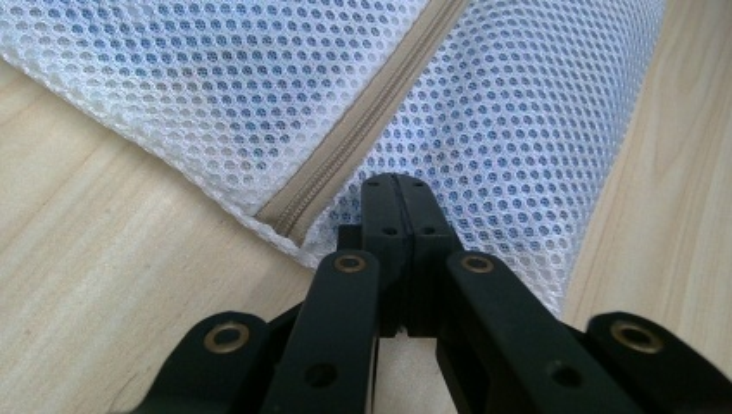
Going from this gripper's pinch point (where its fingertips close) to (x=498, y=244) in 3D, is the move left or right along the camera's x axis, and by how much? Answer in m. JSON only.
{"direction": "right", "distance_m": 0.027}

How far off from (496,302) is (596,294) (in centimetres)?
8.9

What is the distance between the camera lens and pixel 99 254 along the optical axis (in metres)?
0.099

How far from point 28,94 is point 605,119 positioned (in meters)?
0.184

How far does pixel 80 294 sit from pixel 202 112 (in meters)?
0.056

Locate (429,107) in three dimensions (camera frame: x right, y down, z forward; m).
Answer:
(0.019, -0.031, 0.116)

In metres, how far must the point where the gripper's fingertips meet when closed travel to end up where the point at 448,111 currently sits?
0.035

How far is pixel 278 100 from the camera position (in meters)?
0.103

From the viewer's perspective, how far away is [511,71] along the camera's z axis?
12.7 centimetres

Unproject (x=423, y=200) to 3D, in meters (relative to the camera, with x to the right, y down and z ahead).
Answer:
(0.014, -0.002, 0.092)

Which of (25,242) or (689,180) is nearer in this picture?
(25,242)

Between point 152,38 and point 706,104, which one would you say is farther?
point 706,104

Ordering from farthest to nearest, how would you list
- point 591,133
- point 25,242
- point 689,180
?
point 689,180, point 591,133, point 25,242

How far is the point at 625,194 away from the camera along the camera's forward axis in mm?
145

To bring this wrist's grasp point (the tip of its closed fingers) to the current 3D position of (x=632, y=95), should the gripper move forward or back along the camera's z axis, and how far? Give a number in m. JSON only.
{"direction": "forward", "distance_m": 0.037}

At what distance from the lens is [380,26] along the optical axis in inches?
4.63

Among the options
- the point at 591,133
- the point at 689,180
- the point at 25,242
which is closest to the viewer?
the point at 25,242

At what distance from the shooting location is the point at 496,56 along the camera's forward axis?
5.06 inches

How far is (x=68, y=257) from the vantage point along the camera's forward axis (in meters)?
0.097

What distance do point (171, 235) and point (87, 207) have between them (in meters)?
0.023

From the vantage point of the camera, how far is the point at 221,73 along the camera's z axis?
100 mm

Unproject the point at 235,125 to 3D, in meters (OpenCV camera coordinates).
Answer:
(-0.035, -0.022, 0.100)

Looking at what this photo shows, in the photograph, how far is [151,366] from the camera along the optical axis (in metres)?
0.094

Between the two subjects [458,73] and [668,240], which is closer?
[458,73]

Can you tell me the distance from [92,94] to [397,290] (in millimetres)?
100

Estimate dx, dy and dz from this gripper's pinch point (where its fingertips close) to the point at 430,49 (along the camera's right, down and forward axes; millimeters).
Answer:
(11, -54, 12)

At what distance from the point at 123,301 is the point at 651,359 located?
113 mm
